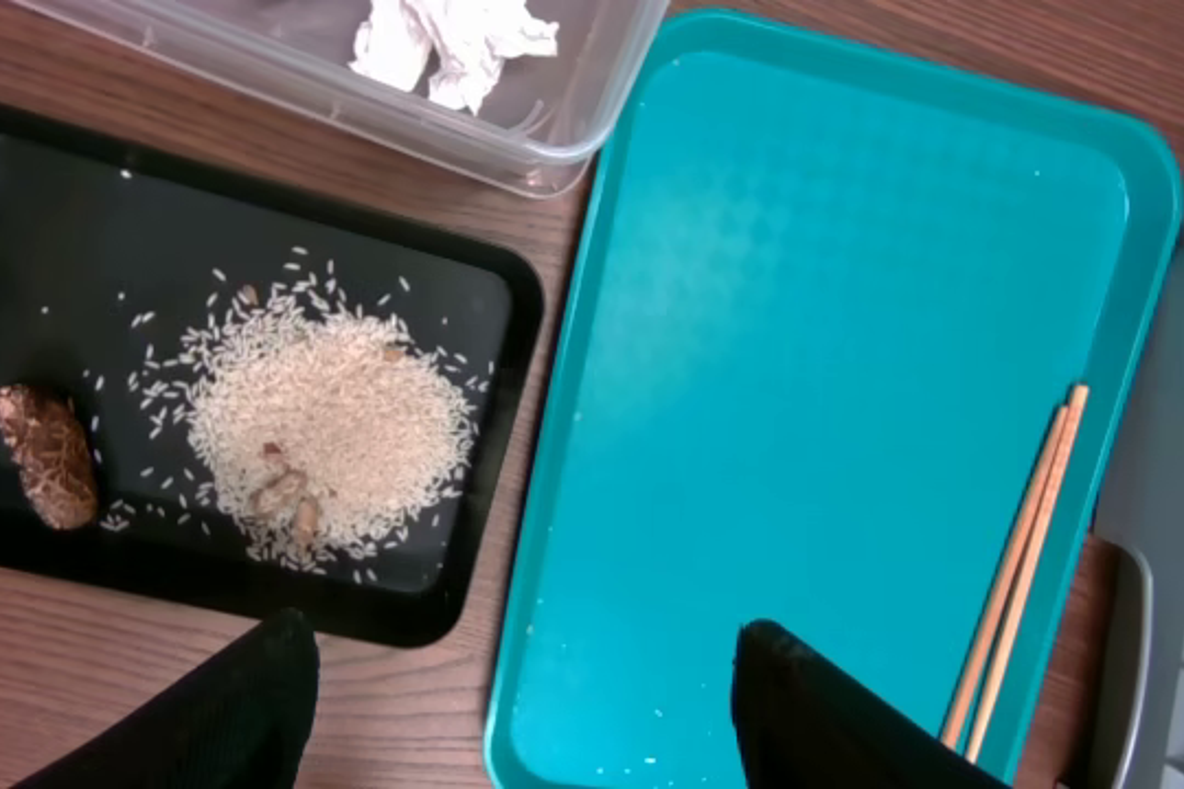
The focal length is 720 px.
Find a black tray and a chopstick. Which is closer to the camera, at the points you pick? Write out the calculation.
Black tray: pixel (31, 218), depth ≈ 31.4 cm
Chopstick: pixel (1079, 393), depth ≈ 38.7 cm
Comparison: 31.4 < 38.7
Closer: black tray
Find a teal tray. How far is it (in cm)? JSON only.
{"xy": [884, 226], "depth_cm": 36.3}
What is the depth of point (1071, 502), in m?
0.39
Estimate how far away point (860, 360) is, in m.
0.37
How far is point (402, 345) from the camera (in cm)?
33.9
